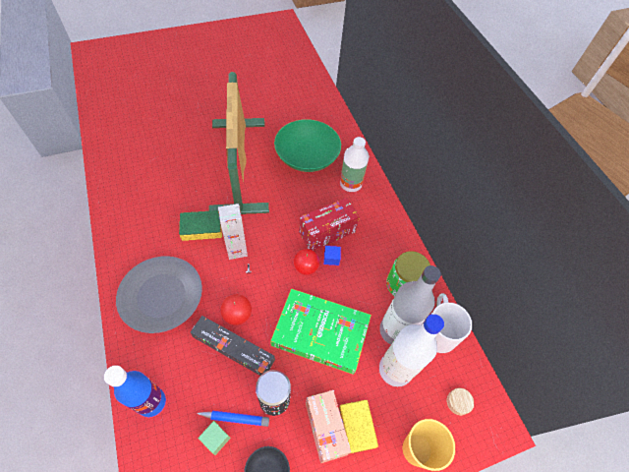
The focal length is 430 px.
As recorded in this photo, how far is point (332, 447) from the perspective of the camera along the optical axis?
2.672ft

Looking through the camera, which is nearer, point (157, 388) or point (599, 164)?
point (157, 388)

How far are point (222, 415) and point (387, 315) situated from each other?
1.321ft

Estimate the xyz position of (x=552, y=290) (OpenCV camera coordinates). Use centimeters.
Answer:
(58.7, 13.4, 106.1)

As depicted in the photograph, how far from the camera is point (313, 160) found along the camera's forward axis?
127.3 centimetres

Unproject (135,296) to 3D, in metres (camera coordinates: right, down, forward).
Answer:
(-0.425, 0.143, 1.020)

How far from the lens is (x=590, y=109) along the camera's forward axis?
5.739ft

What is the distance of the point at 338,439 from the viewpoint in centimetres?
82.3

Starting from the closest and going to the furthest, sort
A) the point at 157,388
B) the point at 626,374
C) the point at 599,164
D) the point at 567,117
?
the point at 157,388
the point at 626,374
the point at 599,164
the point at 567,117

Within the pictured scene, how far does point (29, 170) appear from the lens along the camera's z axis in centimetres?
200.2

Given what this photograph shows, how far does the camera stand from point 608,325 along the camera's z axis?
0.929 m

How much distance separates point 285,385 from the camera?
32.31 inches

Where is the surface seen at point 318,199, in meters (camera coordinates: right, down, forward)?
(0.012, -0.103, 1.206)

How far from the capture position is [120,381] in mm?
708

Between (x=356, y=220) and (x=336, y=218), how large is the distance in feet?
0.178

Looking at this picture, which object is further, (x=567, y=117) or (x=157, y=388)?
(x=567, y=117)

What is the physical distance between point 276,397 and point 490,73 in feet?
2.976

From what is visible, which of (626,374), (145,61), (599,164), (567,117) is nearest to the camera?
(626,374)

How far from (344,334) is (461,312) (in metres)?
0.267

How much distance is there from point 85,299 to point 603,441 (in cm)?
198.8

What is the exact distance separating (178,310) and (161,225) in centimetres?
25.0

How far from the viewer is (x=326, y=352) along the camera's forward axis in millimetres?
947

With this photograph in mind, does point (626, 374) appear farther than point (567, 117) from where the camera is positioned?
No
